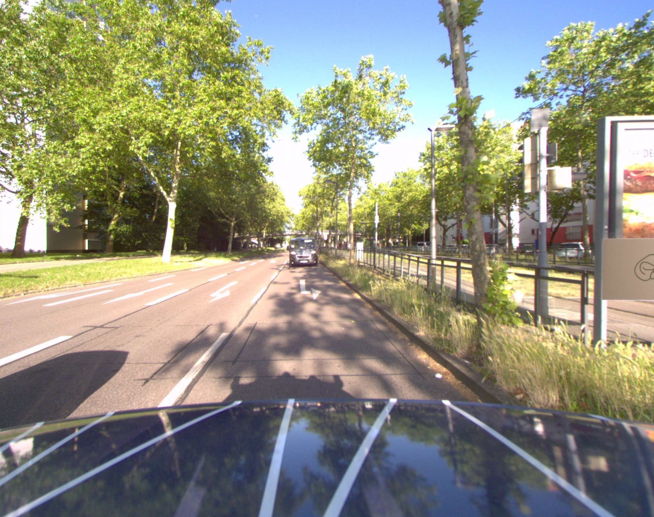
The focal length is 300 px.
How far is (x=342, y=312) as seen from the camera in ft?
24.9

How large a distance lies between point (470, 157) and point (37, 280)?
52.7ft

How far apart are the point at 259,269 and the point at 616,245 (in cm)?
1929

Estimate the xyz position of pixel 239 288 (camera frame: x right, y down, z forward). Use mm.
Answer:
(-3640, 1214, 11838)

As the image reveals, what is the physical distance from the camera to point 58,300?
30.0ft

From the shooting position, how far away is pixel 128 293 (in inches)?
423

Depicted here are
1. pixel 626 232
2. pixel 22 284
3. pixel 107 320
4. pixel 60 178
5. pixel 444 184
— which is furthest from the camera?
pixel 444 184

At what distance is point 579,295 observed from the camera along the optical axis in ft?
13.1

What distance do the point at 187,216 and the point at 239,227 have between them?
98.0ft

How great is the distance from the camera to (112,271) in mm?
15330

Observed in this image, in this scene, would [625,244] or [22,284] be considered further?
[22,284]

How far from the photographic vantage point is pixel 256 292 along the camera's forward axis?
1092 centimetres

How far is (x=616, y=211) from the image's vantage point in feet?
11.8

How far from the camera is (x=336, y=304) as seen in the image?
8.53 m

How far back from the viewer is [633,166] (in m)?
3.50

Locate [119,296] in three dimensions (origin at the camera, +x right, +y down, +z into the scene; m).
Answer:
(-7.63, 1.38, 10.13)

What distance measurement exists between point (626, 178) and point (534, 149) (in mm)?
3008

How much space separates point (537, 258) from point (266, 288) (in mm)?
8731

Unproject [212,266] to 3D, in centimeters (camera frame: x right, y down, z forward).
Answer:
(-999, 67, 2464)

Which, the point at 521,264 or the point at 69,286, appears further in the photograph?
the point at 521,264

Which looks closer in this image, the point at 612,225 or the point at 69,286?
the point at 612,225

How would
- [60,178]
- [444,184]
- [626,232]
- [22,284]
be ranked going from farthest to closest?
[444,184], [60,178], [22,284], [626,232]

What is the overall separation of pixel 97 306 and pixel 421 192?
38887 mm
